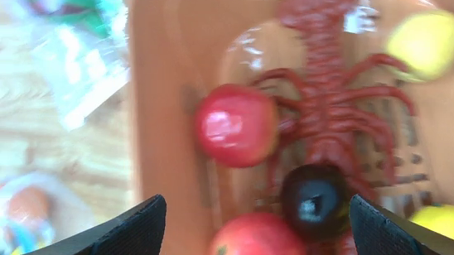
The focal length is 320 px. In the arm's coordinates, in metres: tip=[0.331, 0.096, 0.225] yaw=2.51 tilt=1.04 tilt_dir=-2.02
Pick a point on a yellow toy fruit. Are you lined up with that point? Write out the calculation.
Yellow toy fruit: at (428, 41)
Where the gripper would land if lowered straight down: (301, 204)
Error right in the picture ≈ 0.105 m
Error up in the picture ≈ 0.130 m
Picture right, in the arm's axes = (cos(yaw), sin(yaw)) = (cos(2.51), sin(2.51)) = (-0.807, 0.590)
Picture up, in the arm's axes = (-sin(yaw), cos(yaw)) = (-0.590, -0.807)
Move = error right × picture right + error up × picture up = 0.105 × (-0.807, 0.590) + 0.130 × (-0.590, -0.807) = (-0.161, -0.043) m
New position = tip + move = (0.331, 0.096) + (-0.161, -0.043) = (0.170, 0.053) m
Distance to move = √((-0.161)² + (-0.043)²) = 0.167 m
Lined up (within 0.02 m)? 0.167 ≥ 0.02, so no
